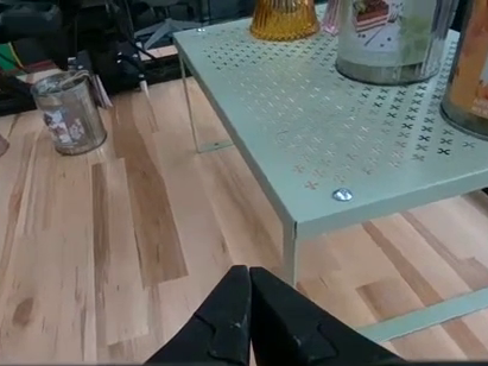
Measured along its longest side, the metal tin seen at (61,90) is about 10.9 centimeters.
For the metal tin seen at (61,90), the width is 6.7 centimeters.
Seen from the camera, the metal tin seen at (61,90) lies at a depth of 49.0 centimeters.
